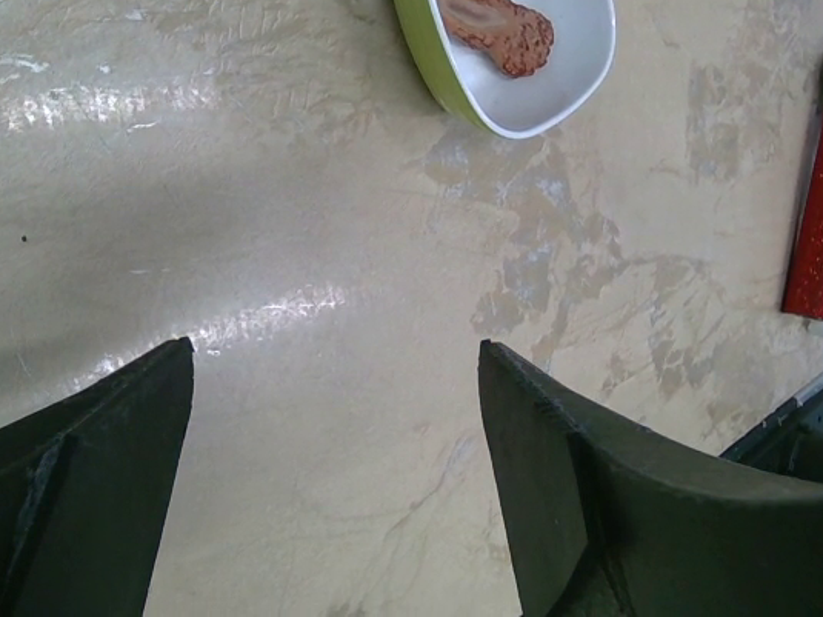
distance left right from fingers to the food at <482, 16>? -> Right 6.0 cm
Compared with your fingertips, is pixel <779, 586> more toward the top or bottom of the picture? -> Bottom
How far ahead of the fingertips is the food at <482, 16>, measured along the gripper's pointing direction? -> ~16.9 cm
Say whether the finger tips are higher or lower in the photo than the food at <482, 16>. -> Lower
